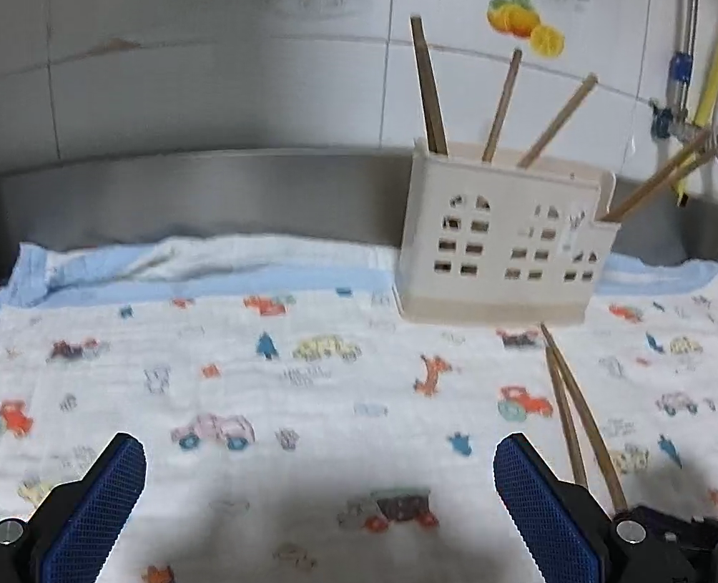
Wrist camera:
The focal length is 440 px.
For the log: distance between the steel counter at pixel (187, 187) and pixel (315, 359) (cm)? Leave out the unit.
20.6
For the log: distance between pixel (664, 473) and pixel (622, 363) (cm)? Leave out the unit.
12.5
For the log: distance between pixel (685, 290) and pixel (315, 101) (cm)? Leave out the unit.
53.7
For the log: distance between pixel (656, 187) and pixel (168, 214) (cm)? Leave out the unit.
44.6
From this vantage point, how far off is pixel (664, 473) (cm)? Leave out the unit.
24.3
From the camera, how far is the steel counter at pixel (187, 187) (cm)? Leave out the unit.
38.5
